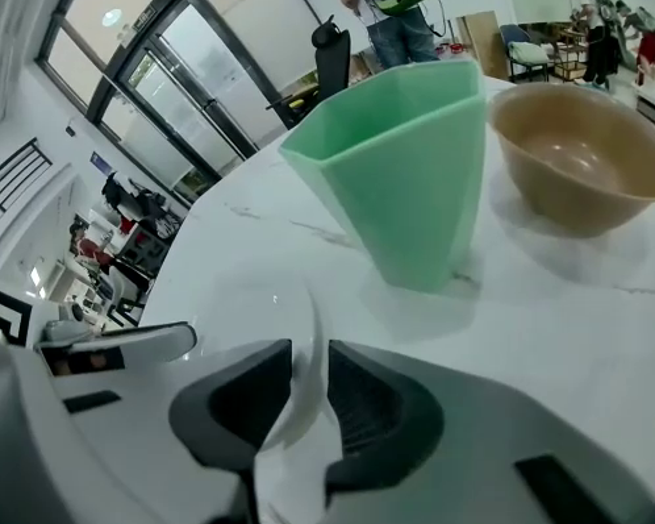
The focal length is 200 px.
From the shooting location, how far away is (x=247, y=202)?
29.6cm

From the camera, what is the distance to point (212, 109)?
1944mm

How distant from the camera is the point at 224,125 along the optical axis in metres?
2.16

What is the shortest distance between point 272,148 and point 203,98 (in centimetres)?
275.1

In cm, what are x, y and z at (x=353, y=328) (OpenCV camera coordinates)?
(1.6, 4.0, 11.9)

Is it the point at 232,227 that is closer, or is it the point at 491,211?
the point at 491,211

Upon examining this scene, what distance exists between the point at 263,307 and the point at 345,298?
7.4cm

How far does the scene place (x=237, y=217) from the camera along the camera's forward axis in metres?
0.28

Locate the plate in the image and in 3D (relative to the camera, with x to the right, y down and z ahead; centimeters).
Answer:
[304, 425], at (-1.2, 9.6, 9.9)

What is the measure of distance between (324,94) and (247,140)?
73.10 inches

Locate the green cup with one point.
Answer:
[403, 175]

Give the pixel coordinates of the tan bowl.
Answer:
(579, 157)

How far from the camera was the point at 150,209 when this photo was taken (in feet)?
7.97

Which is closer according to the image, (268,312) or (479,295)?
(479,295)

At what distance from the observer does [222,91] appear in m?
1.81

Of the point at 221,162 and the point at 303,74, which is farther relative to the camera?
the point at 221,162

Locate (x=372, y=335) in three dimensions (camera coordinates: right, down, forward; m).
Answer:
(0.026, 0.042, 0.112)

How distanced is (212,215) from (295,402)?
0.37m

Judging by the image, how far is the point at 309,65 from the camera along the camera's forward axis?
5.649 ft

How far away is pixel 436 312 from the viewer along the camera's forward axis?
0.330ft
